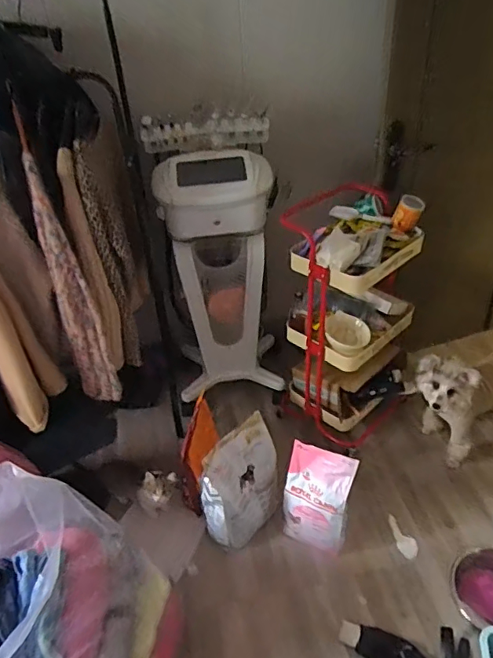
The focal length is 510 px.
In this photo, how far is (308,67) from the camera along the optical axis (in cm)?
174.6

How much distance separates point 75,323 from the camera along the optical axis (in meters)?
1.522

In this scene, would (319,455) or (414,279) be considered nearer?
(319,455)

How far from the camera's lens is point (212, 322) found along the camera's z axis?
6.507 feet

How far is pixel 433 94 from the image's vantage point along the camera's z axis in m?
1.703

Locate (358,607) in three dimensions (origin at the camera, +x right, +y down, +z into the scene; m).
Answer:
(0.312, 0.776, 1.427)

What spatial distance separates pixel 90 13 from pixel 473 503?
76.50 inches

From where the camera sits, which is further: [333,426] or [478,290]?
[478,290]

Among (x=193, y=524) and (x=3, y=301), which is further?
(x=193, y=524)

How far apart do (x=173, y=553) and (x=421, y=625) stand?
2.571 feet

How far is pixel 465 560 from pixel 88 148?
1.564 m

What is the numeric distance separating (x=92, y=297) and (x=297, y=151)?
0.935m

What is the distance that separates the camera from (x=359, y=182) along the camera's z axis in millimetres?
1806

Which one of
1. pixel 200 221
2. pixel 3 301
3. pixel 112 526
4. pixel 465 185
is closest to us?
pixel 112 526

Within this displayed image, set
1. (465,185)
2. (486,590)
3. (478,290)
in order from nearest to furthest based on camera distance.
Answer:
(486,590) → (465,185) → (478,290)

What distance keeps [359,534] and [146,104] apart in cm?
158.8

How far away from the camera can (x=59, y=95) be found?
1411 mm

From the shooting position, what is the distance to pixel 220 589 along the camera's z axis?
5.077 feet

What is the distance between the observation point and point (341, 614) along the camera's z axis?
141.9cm

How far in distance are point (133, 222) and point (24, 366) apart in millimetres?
572

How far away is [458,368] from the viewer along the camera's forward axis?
1601mm

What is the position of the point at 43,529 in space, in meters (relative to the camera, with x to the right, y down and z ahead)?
(-0.436, 0.431, 1.100)

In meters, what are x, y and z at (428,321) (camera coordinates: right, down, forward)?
(0.783, -0.032, 2.206)
